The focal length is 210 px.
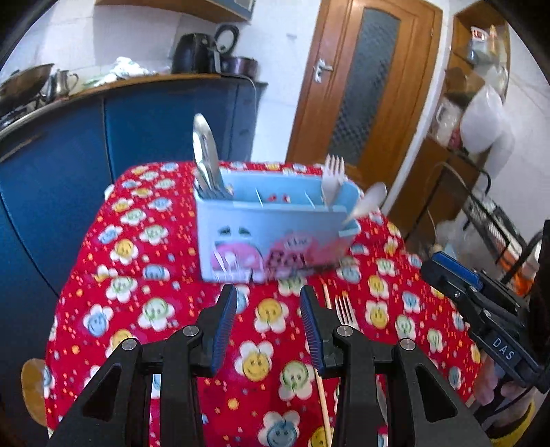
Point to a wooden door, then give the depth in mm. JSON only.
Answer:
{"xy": [361, 86], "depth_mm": 1073}

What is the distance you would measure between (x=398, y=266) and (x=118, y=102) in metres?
0.814

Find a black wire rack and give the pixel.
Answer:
[488,213]

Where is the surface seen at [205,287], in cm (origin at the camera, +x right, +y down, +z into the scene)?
(-7.3, 5.8, 22.6)

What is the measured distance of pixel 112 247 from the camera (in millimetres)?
234

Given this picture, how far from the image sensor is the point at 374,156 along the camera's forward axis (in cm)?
134.8

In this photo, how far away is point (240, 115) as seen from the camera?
3.944ft

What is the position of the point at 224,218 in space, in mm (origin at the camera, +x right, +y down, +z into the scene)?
(-40, -15, 182)

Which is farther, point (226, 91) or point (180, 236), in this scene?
point (226, 91)

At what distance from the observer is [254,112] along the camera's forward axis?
4.491 feet

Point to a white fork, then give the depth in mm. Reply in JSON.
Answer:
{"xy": [332, 175], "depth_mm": 243}

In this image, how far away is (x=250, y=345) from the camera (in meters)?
0.185

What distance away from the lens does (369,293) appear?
0.257m

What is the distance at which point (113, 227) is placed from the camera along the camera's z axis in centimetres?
25.6

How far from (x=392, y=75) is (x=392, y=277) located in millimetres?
1456

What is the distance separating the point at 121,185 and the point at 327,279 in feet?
1.347

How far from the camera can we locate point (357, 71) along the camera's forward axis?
3.317 ft

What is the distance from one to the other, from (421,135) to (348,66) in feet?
2.248

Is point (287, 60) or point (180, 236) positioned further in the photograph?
point (287, 60)

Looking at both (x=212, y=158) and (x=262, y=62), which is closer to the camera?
(x=212, y=158)

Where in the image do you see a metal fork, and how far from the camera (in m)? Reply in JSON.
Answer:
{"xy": [345, 309], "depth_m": 0.229}

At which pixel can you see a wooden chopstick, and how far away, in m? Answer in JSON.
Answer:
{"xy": [323, 400], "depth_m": 0.145}

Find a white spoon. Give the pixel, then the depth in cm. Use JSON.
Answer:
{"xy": [368, 201], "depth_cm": 25.2}
